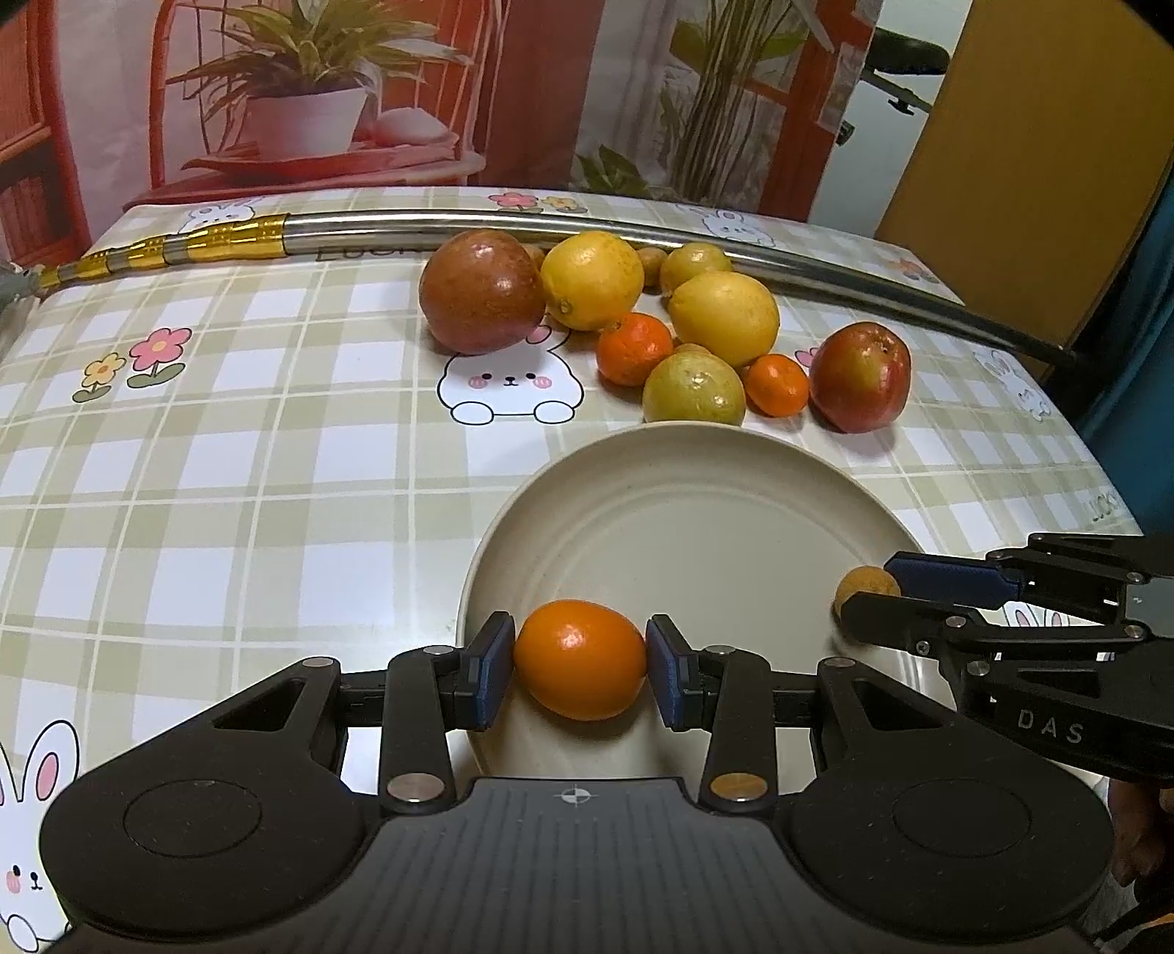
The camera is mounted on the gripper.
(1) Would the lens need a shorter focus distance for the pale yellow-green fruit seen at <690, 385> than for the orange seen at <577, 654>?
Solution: no
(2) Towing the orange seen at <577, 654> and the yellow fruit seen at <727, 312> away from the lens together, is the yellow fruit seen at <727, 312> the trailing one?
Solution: no
